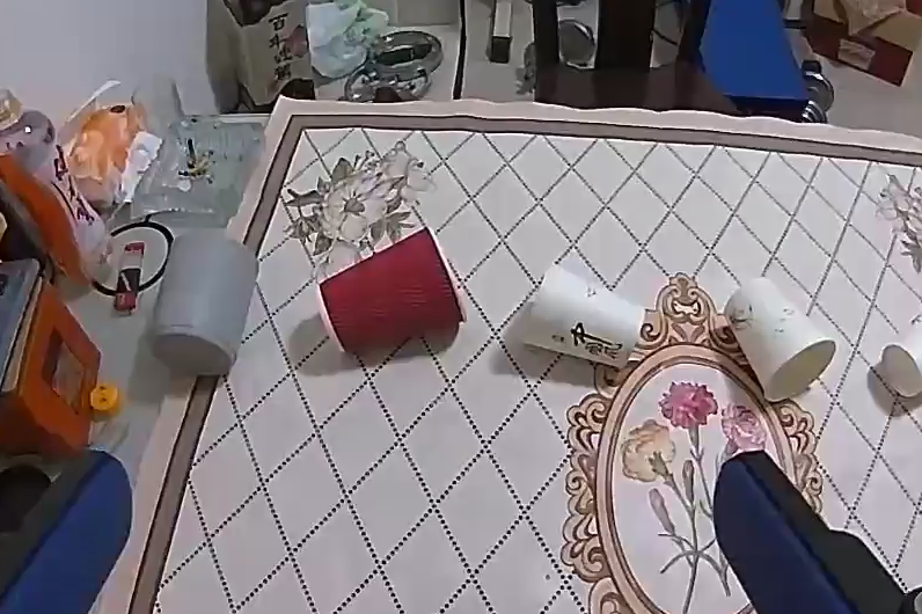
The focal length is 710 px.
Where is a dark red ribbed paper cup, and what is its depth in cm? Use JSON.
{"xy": [396, 294], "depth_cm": 57.3}
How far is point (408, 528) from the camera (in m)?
0.509
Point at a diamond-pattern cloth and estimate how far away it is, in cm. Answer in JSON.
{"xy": [364, 541], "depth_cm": 50.5}
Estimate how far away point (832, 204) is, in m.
0.684
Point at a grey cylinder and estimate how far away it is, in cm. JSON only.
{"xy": [210, 279], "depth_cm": 59.0}
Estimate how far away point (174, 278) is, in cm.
58.7
